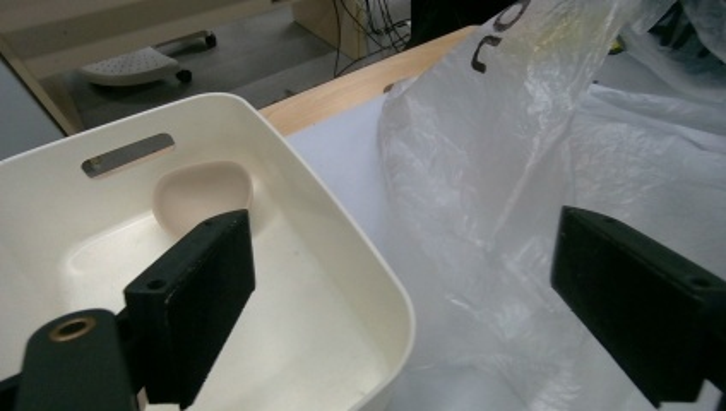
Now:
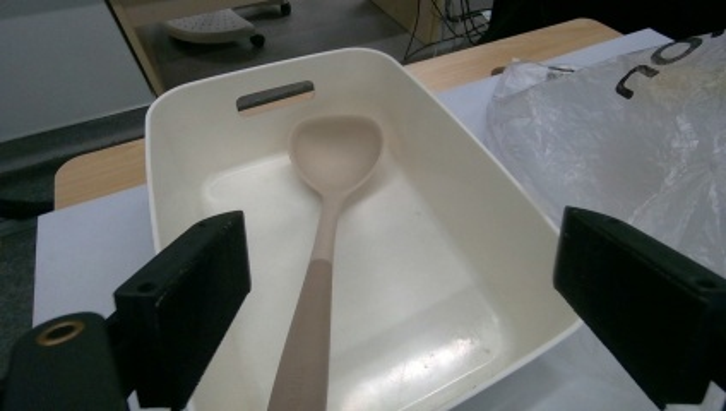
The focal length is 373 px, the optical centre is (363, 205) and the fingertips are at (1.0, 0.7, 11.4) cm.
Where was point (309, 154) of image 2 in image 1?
[177, 208]
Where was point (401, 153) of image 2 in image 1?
[275, 192]
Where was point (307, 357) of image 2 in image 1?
out of view
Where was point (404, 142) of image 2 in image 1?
[274, 181]
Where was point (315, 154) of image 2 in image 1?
[185, 207]
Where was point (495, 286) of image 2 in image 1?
[367, 322]
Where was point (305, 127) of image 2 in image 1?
[170, 180]
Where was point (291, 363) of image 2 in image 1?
out of view
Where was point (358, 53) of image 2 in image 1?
[211, 99]
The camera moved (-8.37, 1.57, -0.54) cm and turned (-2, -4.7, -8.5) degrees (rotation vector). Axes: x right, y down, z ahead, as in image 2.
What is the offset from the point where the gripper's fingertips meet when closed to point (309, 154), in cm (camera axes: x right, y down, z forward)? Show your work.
Same point in image 1: (177, 208)
Lens distortion: small
Corrected for the turn = (177, 208) rotated by (2, 4.7, 8.5) degrees = (216, 171)
Disparity in x = 216 - 309 = -93 px
Pixels from centre = 216 - 363 = -147 px
Depth = (focal length * move right - pixels from centre * move ahead) / disparity = (373 * (-8.37) - (-147) * (-0.54)) / (-93) = (-3122.01 - 79.38) / (-93) = -3201.39 / (-93) = 34.4 cm
Right of the camera = (x - centre x) * depth / focal length = (309 - 363) * 34.4 / 373 = -5.0 cm
Down from the camera = (y - centre y) * depth / focal length = (154 - 205) * 34.4 / 373 = -4.7 cm
Offset = (right, down, depth) - fingertips = (-5.0, -4.7, 34.4) - (1.0, 0.7, 11.4) = (-6.0, -5.4, 23.0) cm
Between the fingers? no
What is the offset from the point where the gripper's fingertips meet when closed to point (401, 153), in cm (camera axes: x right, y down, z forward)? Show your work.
Same point in image 1: (275, 192)
Lens distortion: small
Corrected for the turn = (275, 192) rotated by (2, 4.7, 8.5) degrees = (310, 169)
Disparity in x = 310 - 401 = -91 px
Pixels from centre = 310 - 363 = -53 px
Depth = (focal length * move right - pixels from centre * move ahead) / disparity = (373 * (-8.37) - (-53) * (-0.54)) / (-91) = (-3122.01 - 28.62) / (-91) = -3150.63 / (-91) = 34.6 cm
Right of the camera = (x - centre x) * depth / focal length = (401 - 363) * 34.6 / 373 = 3.5 cm
Down from the camera = (y - centre y) * depth / focal length = (153 - 205) * 34.6 / 373 = -4.8 cm
Offset = (right, down, depth) - fingertips = (3.5, -4.8, 34.6) - (1.0, 0.7, 11.4) = (2.5, -5.5, 23.2) cm
Between the fingers? no
